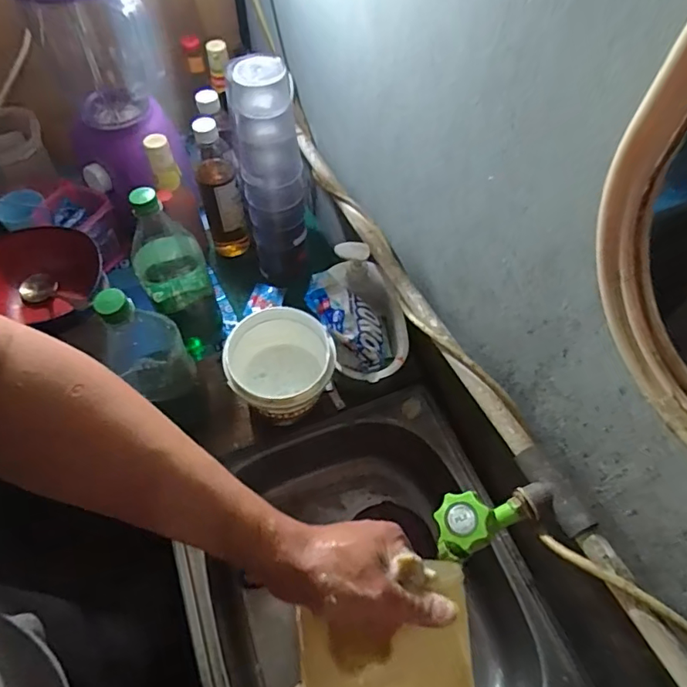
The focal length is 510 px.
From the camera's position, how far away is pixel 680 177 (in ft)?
3.655

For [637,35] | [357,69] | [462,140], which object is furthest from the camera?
[357,69]

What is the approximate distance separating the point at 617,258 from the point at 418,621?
0.278 meters

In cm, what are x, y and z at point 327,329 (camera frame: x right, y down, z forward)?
(-2.0, -1.7, 64.5)

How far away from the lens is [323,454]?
2.670 ft

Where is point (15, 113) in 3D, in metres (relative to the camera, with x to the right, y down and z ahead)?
(-0.573, -0.402, 0.889)

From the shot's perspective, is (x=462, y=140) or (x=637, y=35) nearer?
(x=637, y=35)

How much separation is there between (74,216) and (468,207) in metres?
0.656

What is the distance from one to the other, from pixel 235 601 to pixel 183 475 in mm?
469

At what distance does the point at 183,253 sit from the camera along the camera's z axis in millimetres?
698

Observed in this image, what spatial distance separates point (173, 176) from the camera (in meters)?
0.754

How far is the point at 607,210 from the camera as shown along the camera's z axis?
32.6 cm

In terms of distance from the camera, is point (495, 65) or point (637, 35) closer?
point (637, 35)

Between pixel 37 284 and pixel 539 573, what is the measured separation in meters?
0.751

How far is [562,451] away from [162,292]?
1.650ft

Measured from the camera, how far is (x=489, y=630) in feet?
2.309

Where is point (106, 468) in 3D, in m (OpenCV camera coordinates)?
(-0.160, 0.085, 0.346)

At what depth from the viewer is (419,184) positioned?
0.626m

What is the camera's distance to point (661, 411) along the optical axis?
342 mm

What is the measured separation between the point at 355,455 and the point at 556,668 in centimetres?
38.4

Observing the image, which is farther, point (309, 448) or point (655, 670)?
point (309, 448)

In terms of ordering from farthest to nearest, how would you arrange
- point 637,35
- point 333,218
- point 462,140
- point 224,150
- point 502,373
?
point 333,218 → point 224,150 → point 502,373 → point 462,140 → point 637,35

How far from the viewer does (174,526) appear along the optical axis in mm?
358
